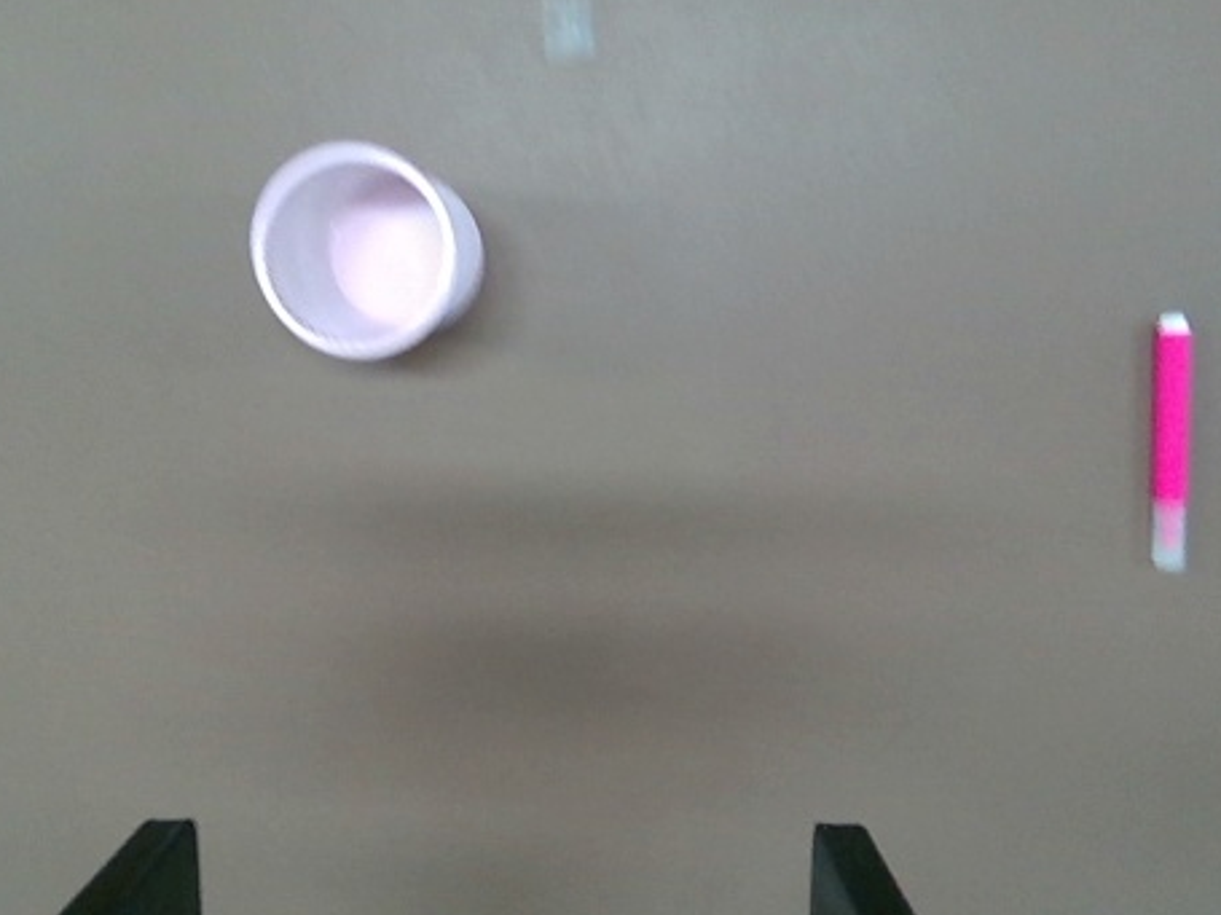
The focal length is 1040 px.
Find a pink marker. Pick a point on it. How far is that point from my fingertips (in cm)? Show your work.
Where the fingertips would meet: pixel (509, 847), depth ≈ 16.4 cm
Pink marker: pixel (1171, 390), depth ≈ 52.6 cm
Forward = object depth - fingertip depth = 52.6 - 16.4 = 36.2 cm
Right of the fingertips ≈ 31.4 cm
Down from the fingertips ≈ -9.5 cm
Distance = sqrt(forward^2 + right^2 + down^2) = sqrt(36.2^2 + 31.4^2 + (-9.5)^2) = 48.9 cm
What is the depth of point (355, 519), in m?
0.57
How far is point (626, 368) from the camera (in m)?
0.54
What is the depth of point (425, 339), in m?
0.55
